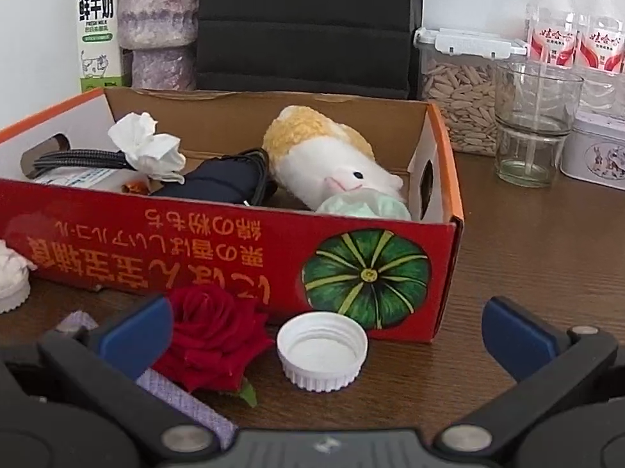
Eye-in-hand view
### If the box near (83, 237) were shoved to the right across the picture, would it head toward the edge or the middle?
the middle

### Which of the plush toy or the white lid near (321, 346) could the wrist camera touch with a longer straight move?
the plush toy

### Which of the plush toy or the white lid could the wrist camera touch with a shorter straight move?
the white lid

